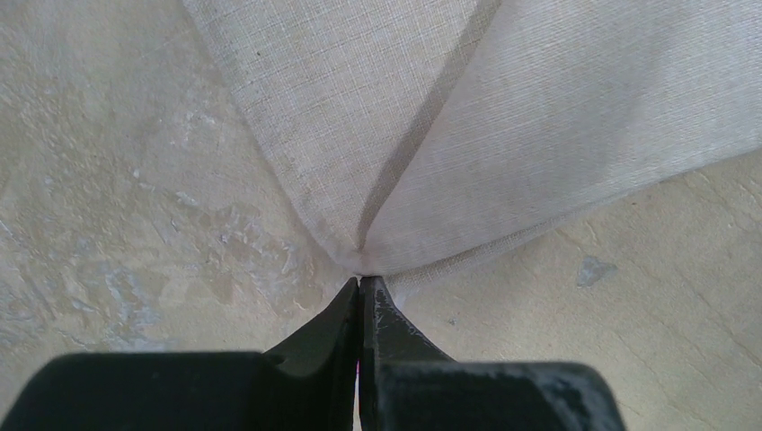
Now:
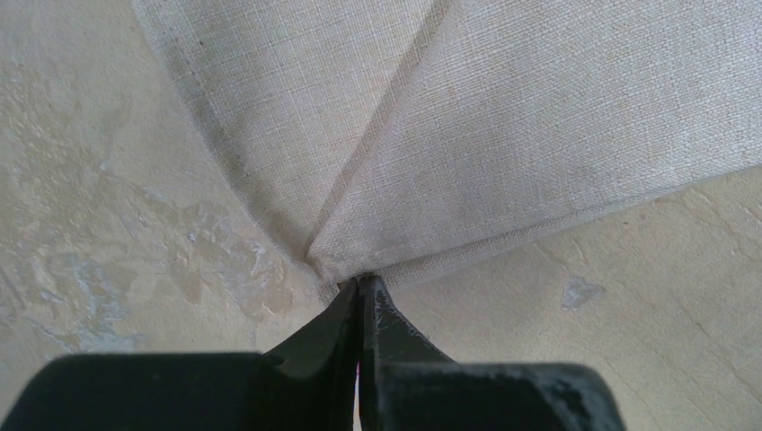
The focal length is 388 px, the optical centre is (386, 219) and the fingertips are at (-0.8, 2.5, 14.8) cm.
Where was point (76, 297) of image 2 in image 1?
[108, 305]
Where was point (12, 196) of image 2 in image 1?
[43, 207]
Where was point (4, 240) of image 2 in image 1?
[35, 252]
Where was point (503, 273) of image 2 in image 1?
[522, 257]
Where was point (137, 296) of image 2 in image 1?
[169, 300]
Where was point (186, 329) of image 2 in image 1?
[218, 330]
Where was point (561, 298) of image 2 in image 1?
[576, 277]
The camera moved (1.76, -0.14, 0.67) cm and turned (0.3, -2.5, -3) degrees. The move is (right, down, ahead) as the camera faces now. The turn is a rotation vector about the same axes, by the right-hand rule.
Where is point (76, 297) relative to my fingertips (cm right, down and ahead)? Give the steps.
In image 1: (108, 305)
Lens distortion: small
Corrected for the turn = (108, 305) rotated by (-0.3, 2.5, 3) degrees = (129, 291)
Parallax in x = 129 - 76 = 53 px
Pixels from centre = 129 - 386 = -257 px
Depth = (focal length × move right - pixels from centre × move ahead) / parallax = (388 × 1.76 - (-257) × 0.67) / 53 = (682.88 - (-172.19)) / 53 = 855.07 / 53 = 16.1 cm
Right of the camera ≈ -13.1 cm
Down from the camera ≈ 3.3 cm
From the fingertips = (right, down, depth) - fingertips = (-13.1, 3.3, 16.1) - (-0.8, 2.5, 14.8) = (-12.3, 0.8, 1.3) cm
Would closing now pinch that exact spot? no
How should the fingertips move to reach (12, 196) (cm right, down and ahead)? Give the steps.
In image 1: (43, 207)
Lens distortion: small
Corrected for the turn = (43, 207) rotated by (-0.3, 2.5, 3) degrees = (73, 193)
Parallax in x = 73 - 12 = 61 px
Pixels from centre = 73 - 386 = -313 px
Depth = (focal length × move right - pixels from centre × move ahead) / parallax = (388 × 1.76 - (-313) × 0.67) / 61 = (682.88 - (-209.71)) / 61 = 892.59 / 61 = 14.6 cm
Right of the camera ≈ -14.3 cm
Down from the camera ≈ -0.9 cm
From the fingertips = (right, down, depth) - fingertips = (-14.3, -0.9, 14.6) - (-0.8, 2.5, 14.8) = (-13.5, -3.4, -0.2) cm
Would closing now pinch that exact spot? no
